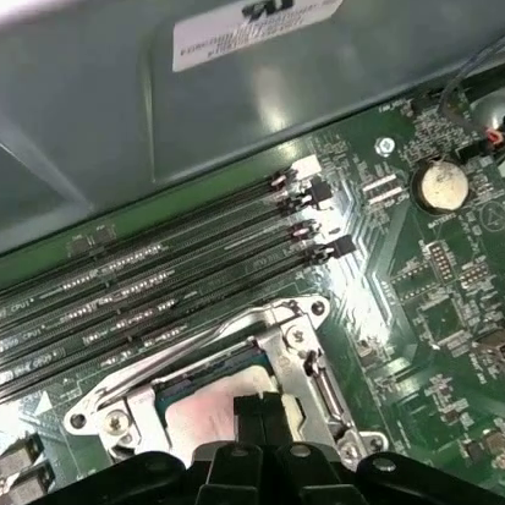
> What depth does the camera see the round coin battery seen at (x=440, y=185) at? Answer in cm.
19.0 centimetres
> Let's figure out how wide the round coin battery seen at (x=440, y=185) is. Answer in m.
0.022 metres
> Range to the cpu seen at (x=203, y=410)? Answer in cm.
16.6 centimetres
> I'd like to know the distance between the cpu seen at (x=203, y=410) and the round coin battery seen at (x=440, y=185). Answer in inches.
4.9 inches
